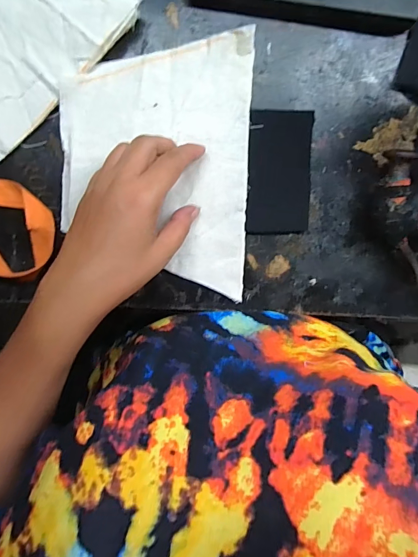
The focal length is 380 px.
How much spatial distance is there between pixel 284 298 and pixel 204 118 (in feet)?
0.58

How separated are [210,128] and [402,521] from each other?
0.28 meters

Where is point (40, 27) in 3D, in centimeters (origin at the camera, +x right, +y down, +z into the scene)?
(-13.9, -20.8, 28.2)

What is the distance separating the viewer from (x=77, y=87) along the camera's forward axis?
0.30 meters

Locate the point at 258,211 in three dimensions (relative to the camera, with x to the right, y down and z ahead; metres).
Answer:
(0.044, -0.062, 0.331)

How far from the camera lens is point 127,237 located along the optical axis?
0.26m

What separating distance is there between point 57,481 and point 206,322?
0.16 metres

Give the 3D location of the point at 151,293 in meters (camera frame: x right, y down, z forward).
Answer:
(-0.053, 0.010, 0.348)

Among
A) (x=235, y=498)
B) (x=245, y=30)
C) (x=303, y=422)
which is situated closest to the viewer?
(x=235, y=498)

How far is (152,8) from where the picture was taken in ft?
0.97

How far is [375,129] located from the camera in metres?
0.33

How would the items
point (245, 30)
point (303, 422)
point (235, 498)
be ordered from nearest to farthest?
point (235, 498)
point (303, 422)
point (245, 30)

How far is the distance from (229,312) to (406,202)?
0.571 feet

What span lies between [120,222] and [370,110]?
24.4 cm

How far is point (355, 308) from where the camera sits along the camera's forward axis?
1.179 ft

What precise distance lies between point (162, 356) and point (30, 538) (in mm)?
127

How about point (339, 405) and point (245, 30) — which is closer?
point (339, 405)

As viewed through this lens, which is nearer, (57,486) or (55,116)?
(57,486)

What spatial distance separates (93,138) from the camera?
30.8 cm

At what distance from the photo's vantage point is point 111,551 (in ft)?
0.61

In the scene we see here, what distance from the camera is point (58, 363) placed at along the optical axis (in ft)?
0.91

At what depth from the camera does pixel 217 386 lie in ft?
0.87

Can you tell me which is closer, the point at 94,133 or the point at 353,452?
the point at 353,452
